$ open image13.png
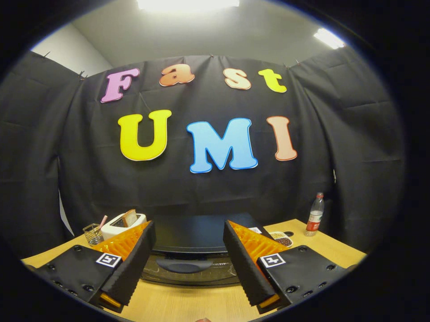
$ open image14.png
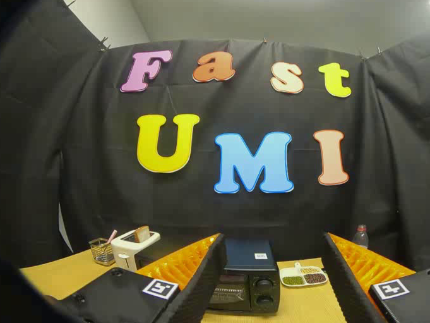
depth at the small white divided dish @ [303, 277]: 57.0 cm
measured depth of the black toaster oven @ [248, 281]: 37.2 cm
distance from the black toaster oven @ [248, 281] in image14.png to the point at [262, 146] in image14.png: 72.5 cm
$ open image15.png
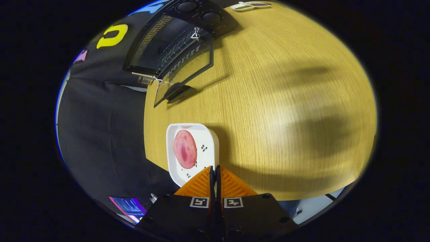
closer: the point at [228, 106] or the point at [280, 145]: The point at [280, 145]
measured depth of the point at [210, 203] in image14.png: 92.3 cm
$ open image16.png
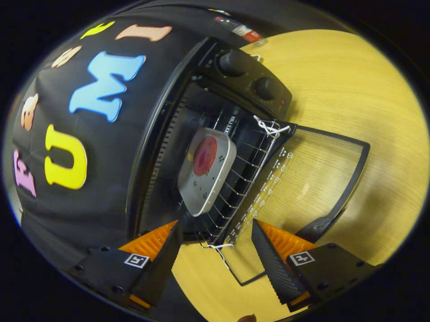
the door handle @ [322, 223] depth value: 9.9 cm
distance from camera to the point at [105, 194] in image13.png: 64.8 cm
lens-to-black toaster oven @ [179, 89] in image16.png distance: 13.1 cm
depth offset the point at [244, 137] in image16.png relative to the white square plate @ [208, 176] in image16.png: 5.5 cm
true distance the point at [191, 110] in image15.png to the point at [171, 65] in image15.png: 16.2 cm
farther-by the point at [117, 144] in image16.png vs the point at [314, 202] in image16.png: 39.6 cm
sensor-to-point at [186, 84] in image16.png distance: 13.2 cm
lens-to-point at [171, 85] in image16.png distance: 12.7 cm
